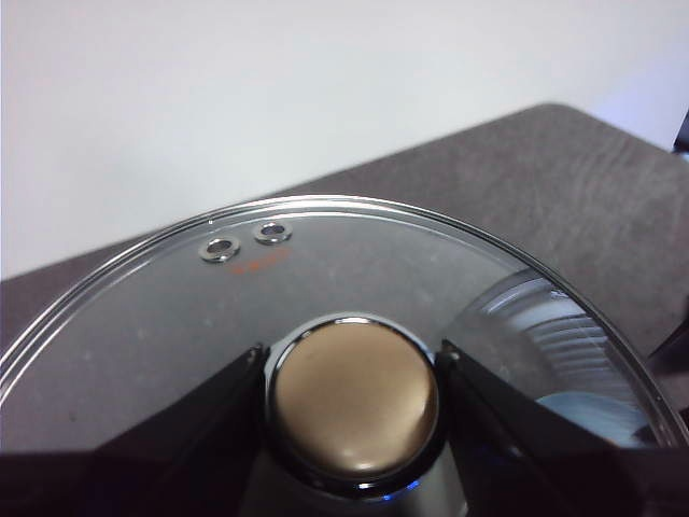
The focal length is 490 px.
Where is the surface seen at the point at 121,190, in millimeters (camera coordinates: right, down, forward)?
(-332, -99, 705)

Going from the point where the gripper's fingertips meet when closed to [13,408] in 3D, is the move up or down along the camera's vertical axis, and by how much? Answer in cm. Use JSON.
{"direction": "down", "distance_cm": 2.3}

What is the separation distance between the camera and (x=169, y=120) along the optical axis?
68.8cm

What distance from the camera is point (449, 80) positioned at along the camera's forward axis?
3.079 ft

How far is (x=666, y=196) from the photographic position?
2.785 feet

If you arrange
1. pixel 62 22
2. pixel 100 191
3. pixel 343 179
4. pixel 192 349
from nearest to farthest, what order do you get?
pixel 192 349
pixel 62 22
pixel 100 191
pixel 343 179

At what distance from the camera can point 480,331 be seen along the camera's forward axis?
0.187m

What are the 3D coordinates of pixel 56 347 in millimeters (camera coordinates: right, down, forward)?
(-109, 32, 180)

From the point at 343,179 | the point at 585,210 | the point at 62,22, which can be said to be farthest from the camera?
the point at 343,179

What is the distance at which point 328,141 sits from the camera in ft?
2.813

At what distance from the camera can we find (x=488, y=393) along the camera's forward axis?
0.098m

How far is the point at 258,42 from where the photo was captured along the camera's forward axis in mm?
698

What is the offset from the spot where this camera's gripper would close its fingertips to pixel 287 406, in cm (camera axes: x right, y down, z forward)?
(-1.4, 0.4, -2.9)

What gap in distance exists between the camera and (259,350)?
0.405 feet

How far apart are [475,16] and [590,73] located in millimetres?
421

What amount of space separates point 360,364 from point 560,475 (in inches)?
2.03

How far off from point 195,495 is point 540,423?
60mm

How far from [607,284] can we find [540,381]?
0.590 meters

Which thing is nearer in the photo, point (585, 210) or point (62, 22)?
point (62, 22)

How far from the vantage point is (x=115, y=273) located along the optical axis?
0.204 metres

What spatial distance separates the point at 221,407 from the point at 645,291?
722 mm

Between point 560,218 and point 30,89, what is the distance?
76.9 cm

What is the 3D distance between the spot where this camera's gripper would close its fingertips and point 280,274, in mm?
82

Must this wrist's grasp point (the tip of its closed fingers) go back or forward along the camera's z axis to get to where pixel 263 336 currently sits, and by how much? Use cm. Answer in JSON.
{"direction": "forward", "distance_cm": 5.1}

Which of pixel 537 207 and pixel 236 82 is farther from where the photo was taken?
pixel 537 207

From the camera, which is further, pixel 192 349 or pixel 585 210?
pixel 585 210

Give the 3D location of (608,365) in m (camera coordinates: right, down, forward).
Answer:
(0.092, 0.038, 0.177)
